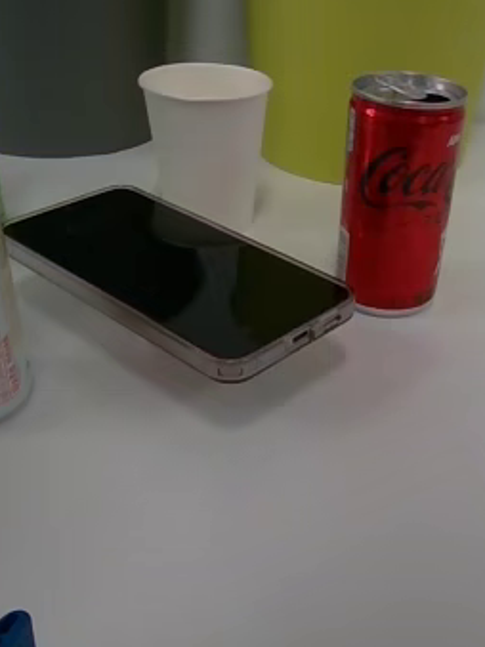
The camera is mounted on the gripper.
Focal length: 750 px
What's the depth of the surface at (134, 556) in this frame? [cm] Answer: From the viewpoint of this photo, the surface at (134, 556) is 24.2 centimetres away.
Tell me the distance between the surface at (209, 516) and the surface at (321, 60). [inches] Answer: From the surface at (209, 516) to the surface at (321, 60) it is 13.0 inches.
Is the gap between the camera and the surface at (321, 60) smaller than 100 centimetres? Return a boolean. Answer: True
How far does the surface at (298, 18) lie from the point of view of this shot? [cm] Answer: The surface at (298, 18) has a depth from the camera of 48.0 centimetres.
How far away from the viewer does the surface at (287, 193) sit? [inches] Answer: The depth of the surface at (287, 193) is 20.2 inches.
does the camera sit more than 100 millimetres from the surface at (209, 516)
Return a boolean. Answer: True
